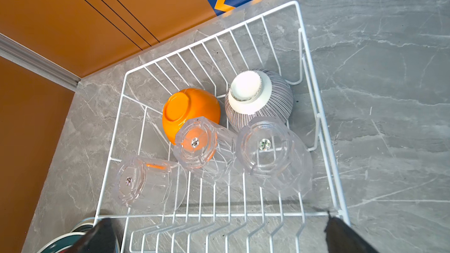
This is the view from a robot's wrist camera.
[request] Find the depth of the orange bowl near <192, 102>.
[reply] 36.1 centimeters
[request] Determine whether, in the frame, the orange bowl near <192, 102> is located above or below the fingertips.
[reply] above
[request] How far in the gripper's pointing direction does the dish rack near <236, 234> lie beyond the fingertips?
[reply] 14.3 centimeters
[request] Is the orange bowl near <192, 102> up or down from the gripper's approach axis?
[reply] down
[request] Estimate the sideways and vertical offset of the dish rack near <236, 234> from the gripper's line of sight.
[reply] right: 2.8 centimeters, then down: 21.7 centimeters
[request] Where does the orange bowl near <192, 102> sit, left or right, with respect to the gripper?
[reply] left
